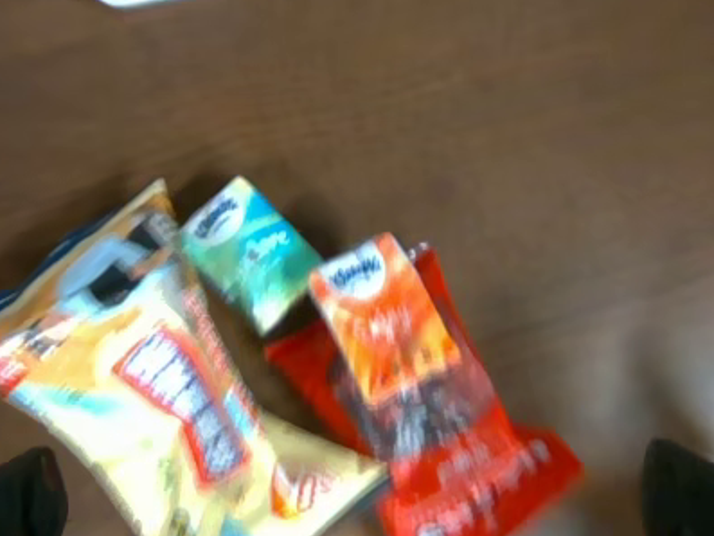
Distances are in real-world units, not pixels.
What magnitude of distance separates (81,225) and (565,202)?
0.288 meters

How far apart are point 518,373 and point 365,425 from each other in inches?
4.24

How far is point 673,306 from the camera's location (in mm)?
373

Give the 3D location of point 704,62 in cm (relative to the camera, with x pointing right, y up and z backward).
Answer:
(23.6, 14.0, -39.5)

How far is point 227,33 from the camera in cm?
36.1

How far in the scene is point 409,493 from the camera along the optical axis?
30.9 cm

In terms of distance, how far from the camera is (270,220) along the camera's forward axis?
0.322 metres

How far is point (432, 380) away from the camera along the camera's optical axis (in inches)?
12.35

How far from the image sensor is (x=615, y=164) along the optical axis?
0.380 meters

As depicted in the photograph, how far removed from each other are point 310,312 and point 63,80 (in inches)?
8.01

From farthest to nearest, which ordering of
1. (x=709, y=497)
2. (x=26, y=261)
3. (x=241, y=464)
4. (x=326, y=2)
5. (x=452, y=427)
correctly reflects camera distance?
1. (x=326, y=2)
2. (x=26, y=261)
3. (x=452, y=427)
4. (x=241, y=464)
5. (x=709, y=497)

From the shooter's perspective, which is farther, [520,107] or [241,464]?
[520,107]

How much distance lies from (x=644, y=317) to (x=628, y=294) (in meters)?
0.018

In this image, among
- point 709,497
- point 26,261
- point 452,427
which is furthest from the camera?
point 26,261

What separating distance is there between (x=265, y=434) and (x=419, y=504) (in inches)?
3.63

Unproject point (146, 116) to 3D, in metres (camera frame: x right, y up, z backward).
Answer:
(-0.127, 0.092, -0.351)

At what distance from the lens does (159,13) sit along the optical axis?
1.174 ft

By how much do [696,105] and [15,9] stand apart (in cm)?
43.9

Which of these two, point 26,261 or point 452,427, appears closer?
point 452,427

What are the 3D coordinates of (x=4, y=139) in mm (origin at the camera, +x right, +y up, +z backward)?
(-207, 76, -340)

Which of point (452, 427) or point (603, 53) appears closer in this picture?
point (452, 427)

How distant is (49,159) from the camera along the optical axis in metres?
0.342

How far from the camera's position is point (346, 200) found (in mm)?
358
